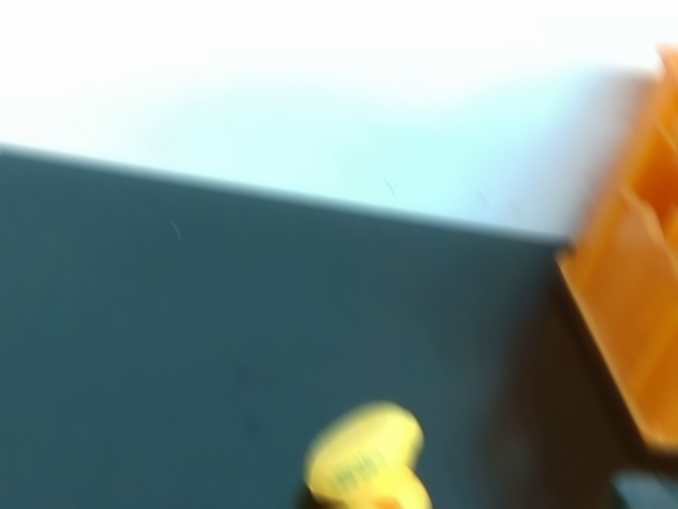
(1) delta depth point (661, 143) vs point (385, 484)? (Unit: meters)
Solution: 0.138 m
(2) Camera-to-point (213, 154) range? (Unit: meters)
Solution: 0.567 m
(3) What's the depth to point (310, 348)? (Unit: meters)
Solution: 0.485 m
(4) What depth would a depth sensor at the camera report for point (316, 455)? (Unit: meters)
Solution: 0.401 m
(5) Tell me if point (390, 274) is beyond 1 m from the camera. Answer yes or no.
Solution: no
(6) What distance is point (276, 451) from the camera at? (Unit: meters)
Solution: 0.425 m
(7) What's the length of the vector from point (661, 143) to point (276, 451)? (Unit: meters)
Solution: 0.246 m
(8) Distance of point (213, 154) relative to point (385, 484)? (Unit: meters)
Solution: 0.250 m
